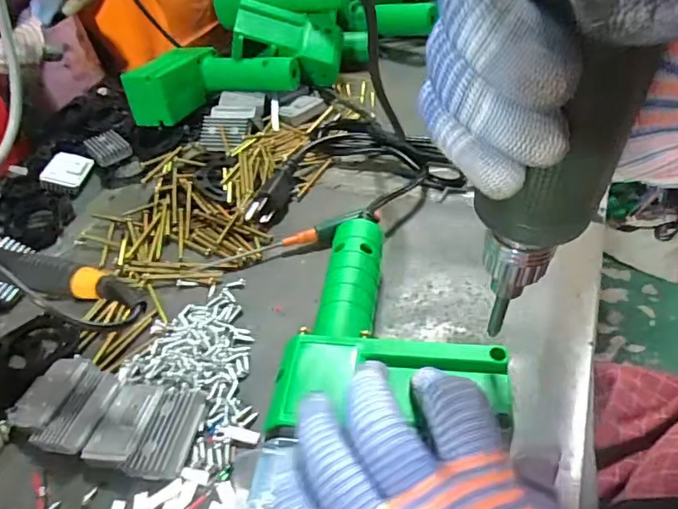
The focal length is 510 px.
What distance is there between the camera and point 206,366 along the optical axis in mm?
312

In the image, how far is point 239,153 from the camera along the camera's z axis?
1.539 ft

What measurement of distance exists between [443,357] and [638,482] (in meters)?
0.18

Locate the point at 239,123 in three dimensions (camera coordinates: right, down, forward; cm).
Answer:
(-9.7, -12.8, 49.4)

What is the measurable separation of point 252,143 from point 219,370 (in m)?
0.24

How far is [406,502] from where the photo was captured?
17.9cm

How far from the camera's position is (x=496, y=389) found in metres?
0.23

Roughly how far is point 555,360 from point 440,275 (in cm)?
9.2

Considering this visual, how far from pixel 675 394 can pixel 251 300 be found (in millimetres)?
324

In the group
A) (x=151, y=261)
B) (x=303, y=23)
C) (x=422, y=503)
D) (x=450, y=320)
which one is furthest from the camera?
(x=303, y=23)

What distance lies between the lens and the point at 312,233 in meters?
0.38

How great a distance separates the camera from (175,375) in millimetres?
307

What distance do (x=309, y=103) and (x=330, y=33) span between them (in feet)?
0.27

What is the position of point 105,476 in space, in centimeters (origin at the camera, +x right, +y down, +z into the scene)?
(-12.8, 12.1, 27.7)

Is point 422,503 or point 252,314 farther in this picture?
point 252,314

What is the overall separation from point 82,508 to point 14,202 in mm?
313

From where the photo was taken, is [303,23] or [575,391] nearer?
[575,391]

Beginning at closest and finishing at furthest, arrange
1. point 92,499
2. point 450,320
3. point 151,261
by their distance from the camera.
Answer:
point 92,499 < point 450,320 < point 151,261

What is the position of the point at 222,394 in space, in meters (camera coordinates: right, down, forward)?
(-0.069, 0.082, 0.298)

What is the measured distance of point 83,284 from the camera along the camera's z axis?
25.8cm

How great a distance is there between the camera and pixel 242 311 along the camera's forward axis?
346mm

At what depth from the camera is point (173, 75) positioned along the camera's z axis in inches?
19.60

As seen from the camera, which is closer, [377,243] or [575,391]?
[575,391]
